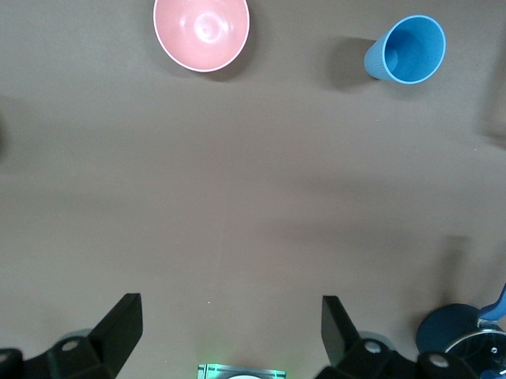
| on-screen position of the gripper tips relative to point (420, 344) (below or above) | Above. |
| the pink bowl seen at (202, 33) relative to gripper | 66 mm left / 265 mm up / 338 mm forward. |
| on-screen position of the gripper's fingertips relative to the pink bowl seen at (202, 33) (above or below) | Below. |
